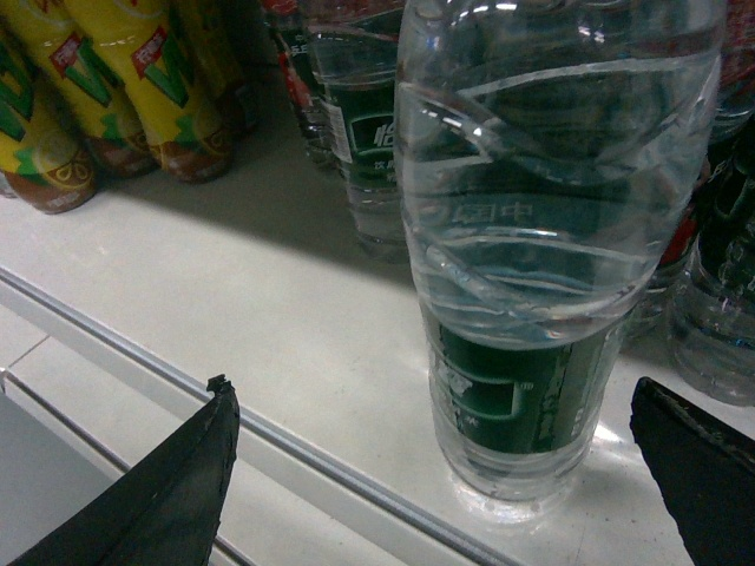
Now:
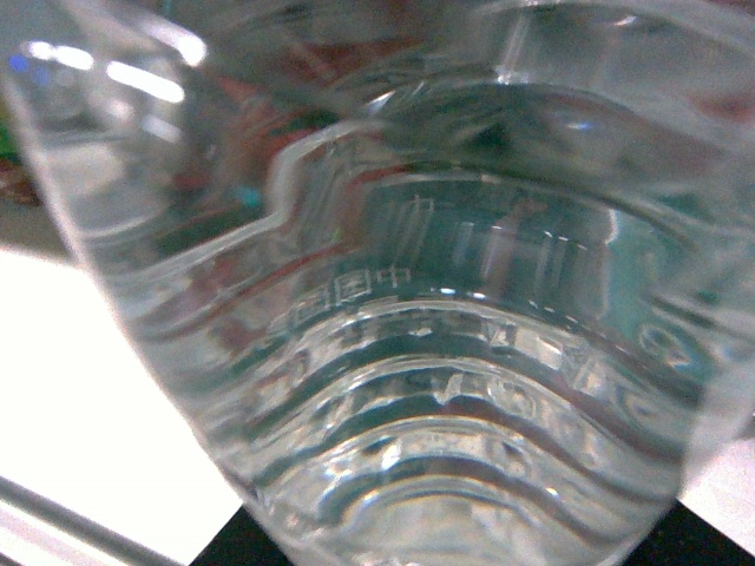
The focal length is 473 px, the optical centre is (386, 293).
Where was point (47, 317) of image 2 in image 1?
[189, 265]
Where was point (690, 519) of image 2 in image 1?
on the gripper
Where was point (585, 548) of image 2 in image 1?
on the gripper
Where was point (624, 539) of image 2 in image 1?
on the gripper
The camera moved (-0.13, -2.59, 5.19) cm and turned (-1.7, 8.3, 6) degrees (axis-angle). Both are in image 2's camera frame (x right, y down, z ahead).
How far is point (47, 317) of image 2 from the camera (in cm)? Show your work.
Same point in image 1: (189, 265)
Lens distortion: small
Corrected for the turn = (189, 265) rotated by (1.7, -8.3, -6) degrees = (100, 274)
Disparity in x = 100 - 47 = 53 px
Pixels from centre = 100 - 386 = -286 px
Depth = (focal length * move right - pixels from centre * move ahead) / disparity = (473 * (-0.13) - (-286) * 5.19) / 53 = (-61.49 - (-1484.34)) / 53 = 1422.85 / 53 = 26.8 cm
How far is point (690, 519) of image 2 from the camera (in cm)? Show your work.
Same point in image 1: it moves with the camera, so can't triangulate
Depth by eye ≈ 6.5 cm
